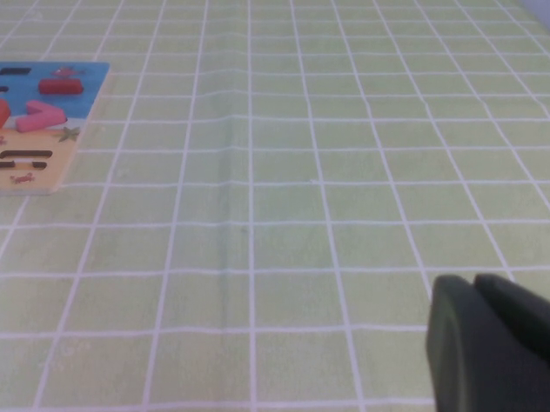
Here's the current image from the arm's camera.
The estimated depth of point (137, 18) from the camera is 58.8cm.
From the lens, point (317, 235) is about 32.4cm away.
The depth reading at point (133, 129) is 41.9cm.
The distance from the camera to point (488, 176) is 36.8cm.
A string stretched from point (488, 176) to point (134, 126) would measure 26.9cm.
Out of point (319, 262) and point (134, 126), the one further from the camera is point (134, 126).
